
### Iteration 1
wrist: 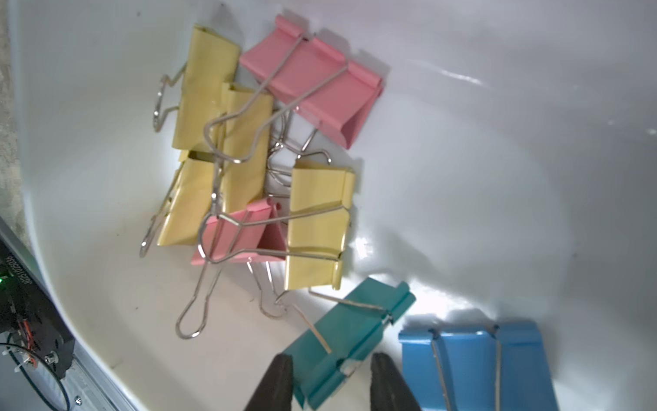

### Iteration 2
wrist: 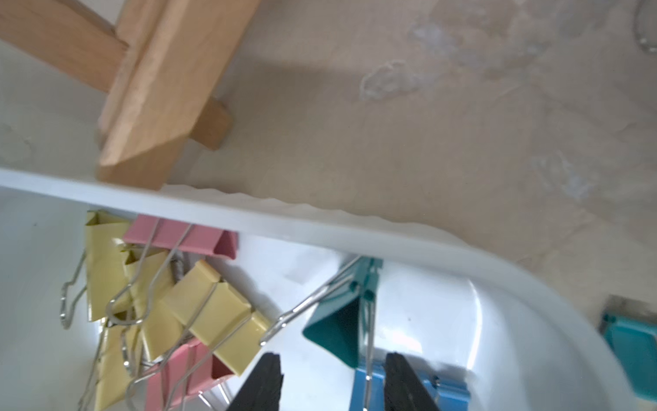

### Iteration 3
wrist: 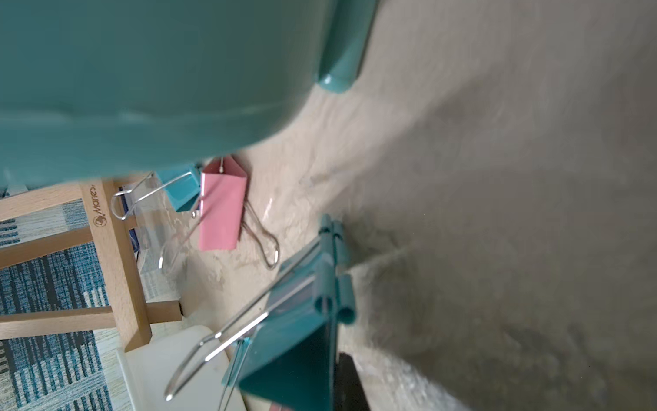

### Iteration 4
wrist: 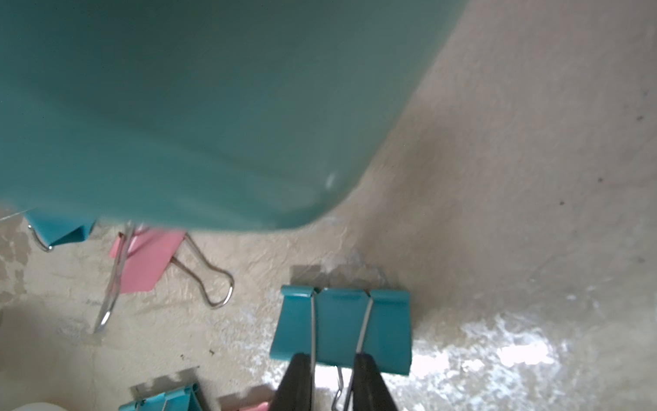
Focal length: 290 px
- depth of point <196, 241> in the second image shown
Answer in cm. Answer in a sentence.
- The camera is 14.2 cm from point <196, 241> in the second image shown.
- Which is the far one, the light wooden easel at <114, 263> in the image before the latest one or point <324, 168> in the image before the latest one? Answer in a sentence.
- The light wooden easel at <114, 263> in the image before the latest one is further away.
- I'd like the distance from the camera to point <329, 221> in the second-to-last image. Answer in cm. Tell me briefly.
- It's 10.2 cm away.
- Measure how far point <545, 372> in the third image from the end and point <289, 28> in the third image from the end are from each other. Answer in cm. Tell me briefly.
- I'd say 15.4 cm.
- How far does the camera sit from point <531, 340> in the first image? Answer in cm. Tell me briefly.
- Approximately 10.0 cm.
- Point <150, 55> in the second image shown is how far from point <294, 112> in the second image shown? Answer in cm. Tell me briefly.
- It's about 6.3 cm.
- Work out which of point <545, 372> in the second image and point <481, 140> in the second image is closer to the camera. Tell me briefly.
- Point <545, 372> in the second image is the nearer one.
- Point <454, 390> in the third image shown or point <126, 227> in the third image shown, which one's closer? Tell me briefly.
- That's point <454, 390> in the third image shown.
